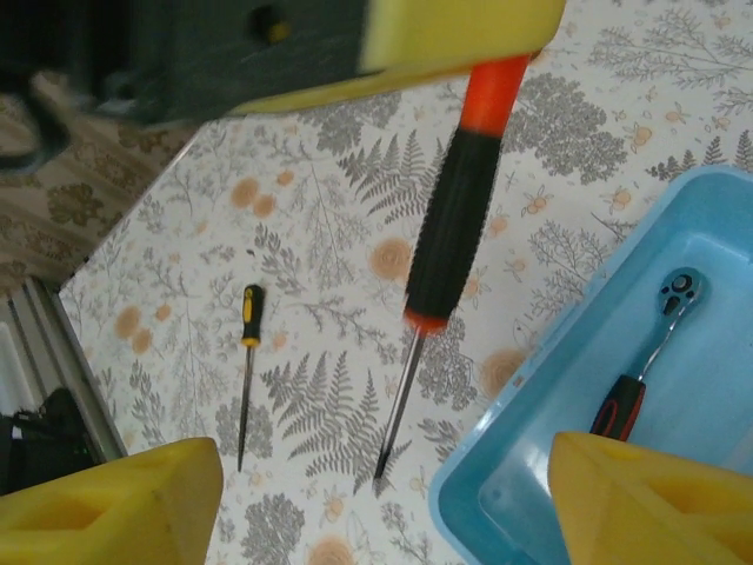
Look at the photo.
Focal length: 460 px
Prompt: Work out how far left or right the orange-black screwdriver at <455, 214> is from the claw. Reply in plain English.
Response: 1.5 cm right, roughly.

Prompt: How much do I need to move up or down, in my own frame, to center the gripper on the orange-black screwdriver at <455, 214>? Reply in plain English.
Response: Jog 4.4 cm up.

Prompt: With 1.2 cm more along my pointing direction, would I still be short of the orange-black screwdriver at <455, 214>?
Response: yep

